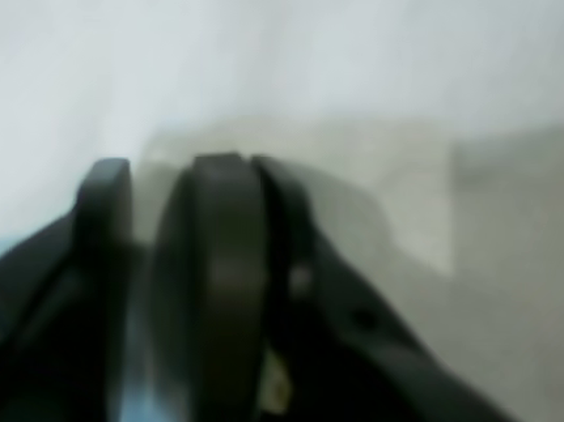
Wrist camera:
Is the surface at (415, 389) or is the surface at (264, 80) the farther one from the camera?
the surface at (264, 80)
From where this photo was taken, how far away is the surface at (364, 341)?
3.4in
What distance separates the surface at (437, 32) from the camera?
5.1in
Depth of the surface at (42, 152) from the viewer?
5.0in
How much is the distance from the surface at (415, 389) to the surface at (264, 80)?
2.7in
